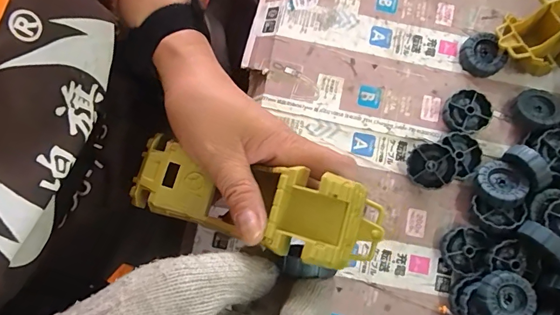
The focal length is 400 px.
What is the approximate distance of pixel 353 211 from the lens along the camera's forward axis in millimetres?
236

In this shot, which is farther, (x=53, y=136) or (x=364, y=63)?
(x=364, y=63)

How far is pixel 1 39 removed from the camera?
20.1 cm

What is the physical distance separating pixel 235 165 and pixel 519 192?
0.23 meters

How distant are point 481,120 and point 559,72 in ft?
0.30

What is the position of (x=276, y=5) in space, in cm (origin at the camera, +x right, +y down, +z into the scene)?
(-0.3, -14.4, 38.1)

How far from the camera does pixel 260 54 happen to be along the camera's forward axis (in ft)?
1.23

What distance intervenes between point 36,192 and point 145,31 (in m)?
0.13

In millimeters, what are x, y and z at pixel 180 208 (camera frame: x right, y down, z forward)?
(-67, 34, 268)

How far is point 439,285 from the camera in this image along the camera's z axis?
336mm

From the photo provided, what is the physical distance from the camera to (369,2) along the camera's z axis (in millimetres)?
378

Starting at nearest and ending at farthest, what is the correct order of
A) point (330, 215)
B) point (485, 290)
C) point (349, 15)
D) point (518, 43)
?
point (330, 215)
point (485, 290)
point (518, 43)
point (349, 15)

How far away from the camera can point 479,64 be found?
35.4cm

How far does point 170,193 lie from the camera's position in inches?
10.54

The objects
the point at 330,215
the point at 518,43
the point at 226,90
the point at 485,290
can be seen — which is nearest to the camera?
the point at 330,215

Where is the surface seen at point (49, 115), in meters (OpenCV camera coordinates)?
(-0.134, -0.025, 0.233)

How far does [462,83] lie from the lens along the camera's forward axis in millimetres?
363

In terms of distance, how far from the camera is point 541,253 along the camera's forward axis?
12.56 inches

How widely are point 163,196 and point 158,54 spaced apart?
9.5cm

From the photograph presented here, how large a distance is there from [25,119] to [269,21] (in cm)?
23.3

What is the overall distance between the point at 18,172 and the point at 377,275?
26.9 cm

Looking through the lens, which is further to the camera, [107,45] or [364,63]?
[364,63]

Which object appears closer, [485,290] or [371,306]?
[485,290]
